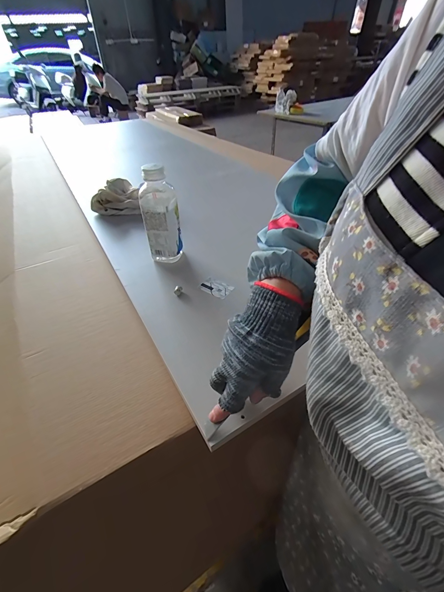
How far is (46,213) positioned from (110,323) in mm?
553

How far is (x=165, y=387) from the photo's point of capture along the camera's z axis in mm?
376

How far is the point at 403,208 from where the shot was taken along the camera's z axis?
146mm

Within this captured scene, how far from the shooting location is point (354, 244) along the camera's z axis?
0.16 metres

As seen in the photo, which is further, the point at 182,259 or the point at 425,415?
the point at 182,259

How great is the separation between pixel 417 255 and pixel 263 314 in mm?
169

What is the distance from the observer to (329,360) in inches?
7.12

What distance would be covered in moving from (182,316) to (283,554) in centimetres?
47.8

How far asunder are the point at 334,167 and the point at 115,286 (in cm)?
42.9

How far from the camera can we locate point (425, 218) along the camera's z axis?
0.14 m

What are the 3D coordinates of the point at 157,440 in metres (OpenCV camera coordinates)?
(-0.078, 0.172, 0.326)

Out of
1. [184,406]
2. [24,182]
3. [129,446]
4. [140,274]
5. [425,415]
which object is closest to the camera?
[425,415]

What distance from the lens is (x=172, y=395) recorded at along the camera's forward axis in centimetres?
36.8

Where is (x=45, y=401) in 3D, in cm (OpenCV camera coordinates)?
(-23.9, 14.2, 36.6)

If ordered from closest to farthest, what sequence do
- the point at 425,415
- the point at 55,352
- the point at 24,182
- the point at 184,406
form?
the point at 425,415 → the point at 184,406 → the point at 55,352 → the point at 24,182

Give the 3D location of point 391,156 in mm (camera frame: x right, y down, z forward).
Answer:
(102, -84, 164)

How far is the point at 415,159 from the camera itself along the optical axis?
0.15m

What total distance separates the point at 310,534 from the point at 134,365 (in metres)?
0.40

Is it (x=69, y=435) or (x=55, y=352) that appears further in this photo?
(x=55, y=352)

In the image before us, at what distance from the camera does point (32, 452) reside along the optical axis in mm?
322

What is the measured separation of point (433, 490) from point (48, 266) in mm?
688

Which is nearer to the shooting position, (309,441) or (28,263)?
(309,441)

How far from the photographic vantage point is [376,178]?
0.17 m
